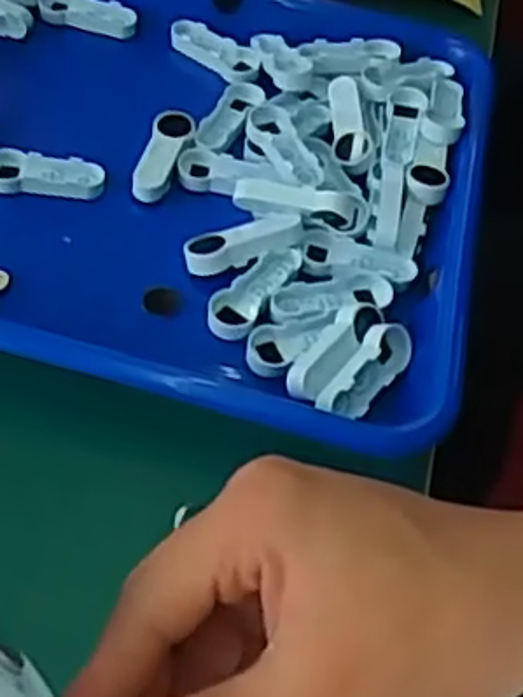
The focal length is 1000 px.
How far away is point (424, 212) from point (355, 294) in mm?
48

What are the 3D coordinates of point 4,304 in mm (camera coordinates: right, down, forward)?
(-101, -17, 388)

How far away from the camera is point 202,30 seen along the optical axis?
0.483 metres

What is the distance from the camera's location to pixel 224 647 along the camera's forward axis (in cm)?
25.9

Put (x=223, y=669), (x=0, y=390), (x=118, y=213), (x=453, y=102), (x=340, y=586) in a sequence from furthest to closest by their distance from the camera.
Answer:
(x=453, y=102) → (x=118, y=213) → (x=0, y=390) → (x=223, y=669) → (x=340, y=586)

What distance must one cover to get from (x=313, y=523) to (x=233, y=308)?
0.587 ft

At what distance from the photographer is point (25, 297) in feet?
1.283

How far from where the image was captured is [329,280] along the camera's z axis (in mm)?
411

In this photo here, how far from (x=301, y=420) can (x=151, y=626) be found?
0.129 metres

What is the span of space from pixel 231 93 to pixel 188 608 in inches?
11.71

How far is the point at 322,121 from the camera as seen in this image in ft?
1.531

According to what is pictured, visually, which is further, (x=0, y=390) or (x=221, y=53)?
(x=221, y=53)

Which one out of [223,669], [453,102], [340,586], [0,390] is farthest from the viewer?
[453,102]

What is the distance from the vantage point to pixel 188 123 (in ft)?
1.454

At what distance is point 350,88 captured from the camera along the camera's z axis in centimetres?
46.4

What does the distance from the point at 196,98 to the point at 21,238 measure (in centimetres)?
13.2

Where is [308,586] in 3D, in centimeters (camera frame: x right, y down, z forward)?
(1.0, 5.3, 22.7)

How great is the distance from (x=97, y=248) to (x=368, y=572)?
8.85 inches

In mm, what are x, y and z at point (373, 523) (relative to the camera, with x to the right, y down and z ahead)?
(25, 40, 232)

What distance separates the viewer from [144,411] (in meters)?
0.379

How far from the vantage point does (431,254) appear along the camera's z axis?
422 mm

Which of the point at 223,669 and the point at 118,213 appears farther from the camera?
the point at 118,213

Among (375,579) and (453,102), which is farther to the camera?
(453,102)
